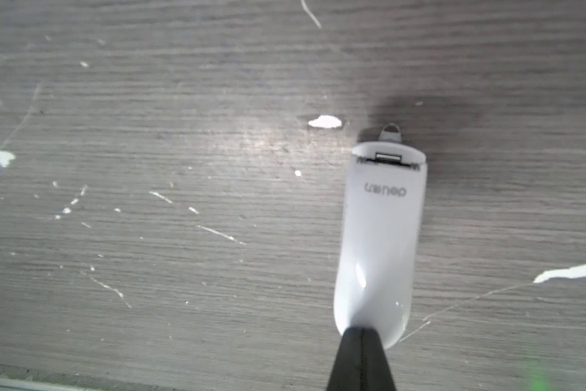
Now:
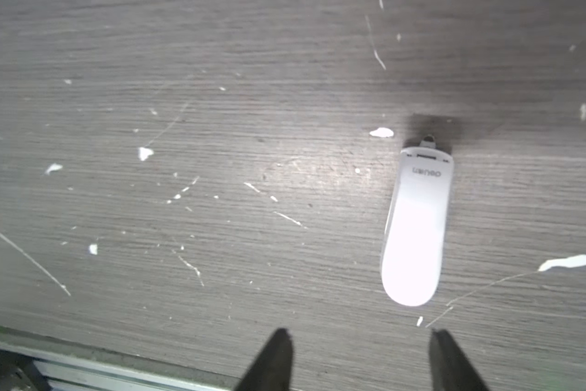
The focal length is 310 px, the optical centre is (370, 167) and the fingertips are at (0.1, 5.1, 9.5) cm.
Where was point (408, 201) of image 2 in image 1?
[363, 225]
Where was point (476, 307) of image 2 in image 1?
[457, 321]
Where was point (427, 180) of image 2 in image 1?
[387, 201]
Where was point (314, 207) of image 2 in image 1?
[248, 218]
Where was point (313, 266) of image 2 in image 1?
[259, 284]
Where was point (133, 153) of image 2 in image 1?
out of view
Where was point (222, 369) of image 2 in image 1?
[176, 385]
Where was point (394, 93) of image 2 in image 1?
[337, 64]
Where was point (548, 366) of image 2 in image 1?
[538, 373]
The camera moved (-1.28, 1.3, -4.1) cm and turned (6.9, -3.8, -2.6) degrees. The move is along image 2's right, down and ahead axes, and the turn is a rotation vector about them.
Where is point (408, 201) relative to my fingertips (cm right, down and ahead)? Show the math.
Match in image 1: (363, 225)
Lens distortion: small
Without the rotation = (363, 225) rotated by (-6.9, 3.8, 2.6) degrees = (380, 265)
Shift in y = 265 − 201 = 64 px
Pixels from centre = 265 − 167 = 98 px
Depth = (focal length × move down − pixels from centre × move ahead) ÷ shift = (310 × 1.3 − 98 × (-4.1)) ÷ 64 = (403 − (-401.8)) ÷ 64 = 804.8 ÷ 64 = 12.6 cm
Right of the camera = (x − centre x) × depth ÷ focal length = (408 − 370) × 12.6 ÷ 310 = 1.5 cm
Down from the camera = (y − centre y) × depth ÷ focal length = (201 − 167) × 12.6 ÷ 310 = 1.4 cm
Offset = (right, down, depth) − fingertips = (1.5, 1.4, 12.6) − (0.1, 5.1, 9.5) = (1.4, -3.7, 3.1) cm
Between the fingers? no
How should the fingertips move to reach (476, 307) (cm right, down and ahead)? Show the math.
Match in image 1: (457, 321)
Lens distortion: small
Without the rotation = (457, 321) rotated by (-6.9, 3.8, 2.6) degrees = (478, 380)
Shift in y = 380 − 307 = 73 px
Pixels from centre = 380 − 167 = 213 px
Depth = (focal length × move down − pixels from centre × move ahead) ÷ shift = (310 × 1.3 − 213 × (-4.1)) ÷ 73 = (403 − (-873.3)) ÷ 73 = 1276.3 ÷ 73 = 17.5 cm
Right of the camera ≈ 6.0 cm
Down from the camera ≈ 7.4 cm
Offset = (right, down, depth) − fingertips = (6.0, 7.4, 17.5) − (0.1, 5.1, 9.5) = (5.9, 2.3, 8.0) cm
Between the fingers? no
